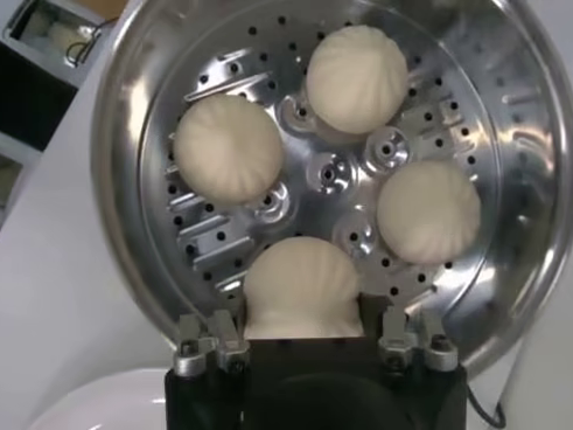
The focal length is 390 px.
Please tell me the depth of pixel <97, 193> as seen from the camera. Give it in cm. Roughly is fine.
roughly 22 centimeters

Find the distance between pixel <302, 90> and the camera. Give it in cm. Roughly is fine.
roughly 29 centimeters

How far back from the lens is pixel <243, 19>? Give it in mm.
roughly 281 millimeters

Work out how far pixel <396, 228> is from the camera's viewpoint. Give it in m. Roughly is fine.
roughly 0.26 meters

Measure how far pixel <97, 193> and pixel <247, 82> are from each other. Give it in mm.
roughly 135 millimeters

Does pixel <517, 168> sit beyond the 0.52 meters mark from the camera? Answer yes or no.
no

